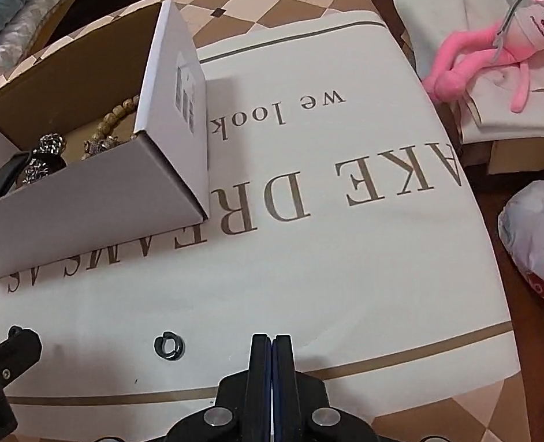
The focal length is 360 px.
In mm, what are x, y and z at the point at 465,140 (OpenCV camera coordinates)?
(297, -130, 483)

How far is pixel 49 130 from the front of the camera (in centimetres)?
24.0

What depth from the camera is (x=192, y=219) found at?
0.177 m

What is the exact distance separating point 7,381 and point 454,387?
0.201 metres

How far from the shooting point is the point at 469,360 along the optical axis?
12.6cm

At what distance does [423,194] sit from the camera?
16.4 centimetres

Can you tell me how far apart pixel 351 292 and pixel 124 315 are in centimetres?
11.3

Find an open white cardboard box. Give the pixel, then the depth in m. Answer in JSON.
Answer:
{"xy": [71, 213], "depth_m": 0.154}

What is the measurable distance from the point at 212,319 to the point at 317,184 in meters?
0.084

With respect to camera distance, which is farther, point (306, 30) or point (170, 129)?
point (306, 30)

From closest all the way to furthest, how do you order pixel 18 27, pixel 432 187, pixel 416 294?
1. pixel 416 294
2. pixel 432 187
3. pixel 18 27

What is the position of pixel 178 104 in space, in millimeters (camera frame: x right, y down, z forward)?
(-45, -57, 162)

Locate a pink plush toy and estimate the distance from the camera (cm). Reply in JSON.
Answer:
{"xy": [522, 29], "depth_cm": 46.2}

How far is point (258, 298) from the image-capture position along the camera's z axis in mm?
158

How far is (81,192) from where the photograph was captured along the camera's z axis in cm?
14.1

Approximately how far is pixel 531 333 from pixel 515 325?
0.118ft

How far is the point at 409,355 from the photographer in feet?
0.437

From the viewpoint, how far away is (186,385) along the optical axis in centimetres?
14.5

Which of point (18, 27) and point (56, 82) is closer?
point (56, 82)
